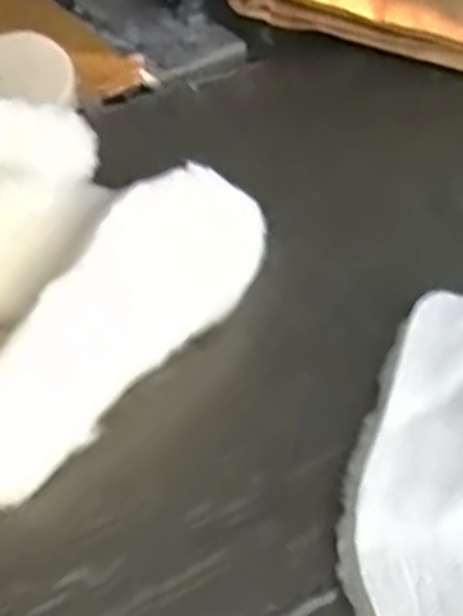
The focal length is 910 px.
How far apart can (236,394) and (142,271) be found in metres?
0.088

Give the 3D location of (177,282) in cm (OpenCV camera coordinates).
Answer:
(-3.0, -1.4, 51.6)

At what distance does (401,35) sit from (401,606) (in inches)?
17.40

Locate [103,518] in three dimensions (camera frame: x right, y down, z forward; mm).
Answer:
(-65, 107, 461)

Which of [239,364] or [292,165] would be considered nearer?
[239,364]

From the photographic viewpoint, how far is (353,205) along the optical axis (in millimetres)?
631

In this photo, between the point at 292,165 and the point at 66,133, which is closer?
the point at 66,133

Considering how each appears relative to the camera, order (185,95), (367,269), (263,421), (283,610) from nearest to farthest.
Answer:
(283,610)
(263,421)
(367,269)
(185,95)

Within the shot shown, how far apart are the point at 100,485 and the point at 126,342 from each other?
0.077 meters

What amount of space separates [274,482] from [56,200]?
0.663 feet

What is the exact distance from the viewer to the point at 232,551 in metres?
0.453

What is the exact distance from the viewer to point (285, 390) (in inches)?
20.59

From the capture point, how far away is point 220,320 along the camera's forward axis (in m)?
0.530

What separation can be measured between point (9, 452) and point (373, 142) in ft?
1.184

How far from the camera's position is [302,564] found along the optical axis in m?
0.450

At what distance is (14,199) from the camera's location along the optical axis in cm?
50.7

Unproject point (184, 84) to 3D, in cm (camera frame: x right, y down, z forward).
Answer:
(-3.6, -17.1, 69.9)

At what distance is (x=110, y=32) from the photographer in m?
0.765

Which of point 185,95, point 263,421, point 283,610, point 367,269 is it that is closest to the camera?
point 283,610

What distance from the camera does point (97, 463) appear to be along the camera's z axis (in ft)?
1.573

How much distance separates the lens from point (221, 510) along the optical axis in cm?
46.8

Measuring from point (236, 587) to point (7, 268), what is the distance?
0.206m

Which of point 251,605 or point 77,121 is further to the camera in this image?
point 77,121
